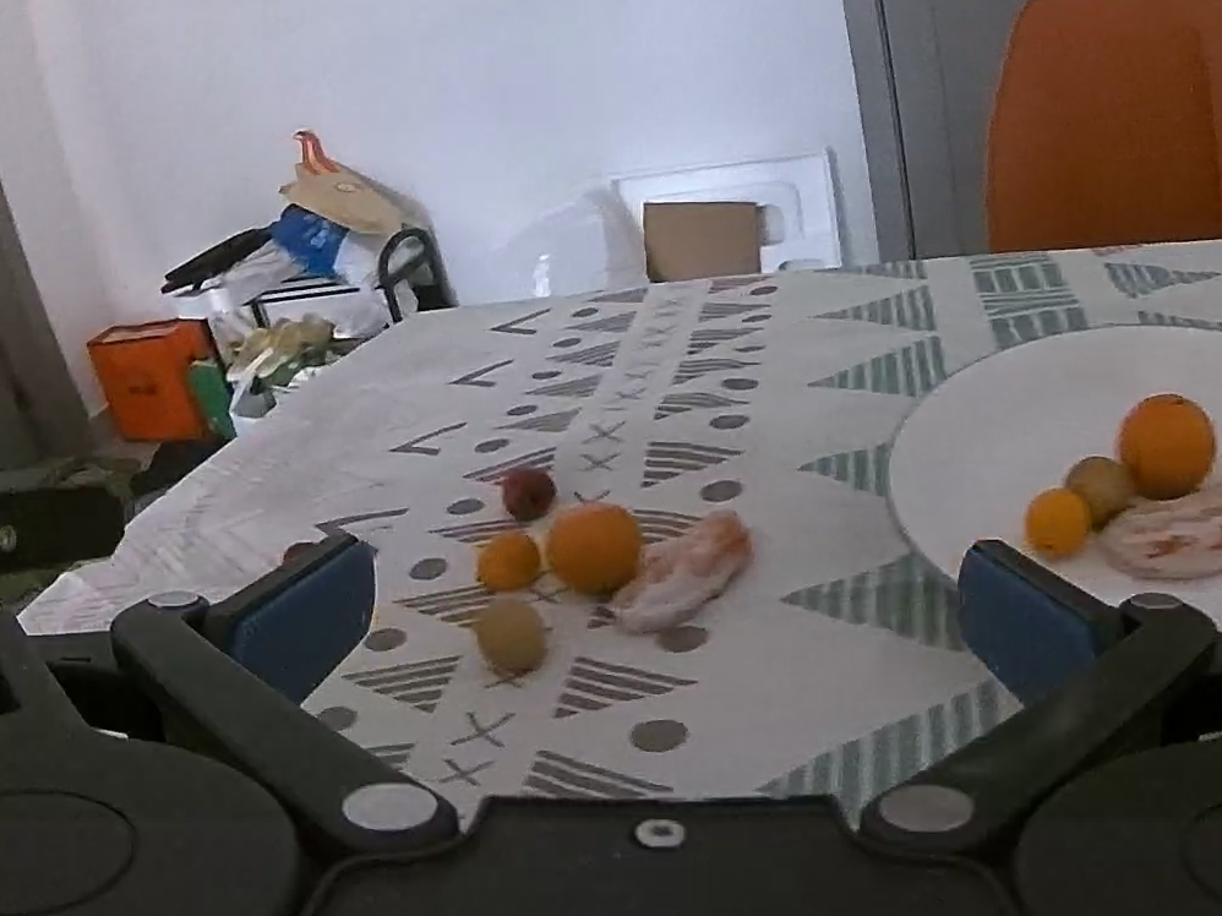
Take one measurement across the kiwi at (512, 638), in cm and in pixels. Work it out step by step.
True size ≈ 3.0 cm
Endpoints: (493, 599), (529, 672)
Apparent size = √((529 - 493)² + (672 - 599)²) = 81 px
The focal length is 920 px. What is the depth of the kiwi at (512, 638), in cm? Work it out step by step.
Distance from the camera = focal length · true size / apparent size = 920 · 3.0 / 81 = 34.1 cm
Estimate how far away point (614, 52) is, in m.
1.823
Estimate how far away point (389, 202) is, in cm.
202.1
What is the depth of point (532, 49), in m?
1.865
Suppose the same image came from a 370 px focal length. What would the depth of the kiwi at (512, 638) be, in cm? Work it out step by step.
Distance from the camera = focal length · true size / apparent size = 370 · 3.0 / 81 = 13.7 cm
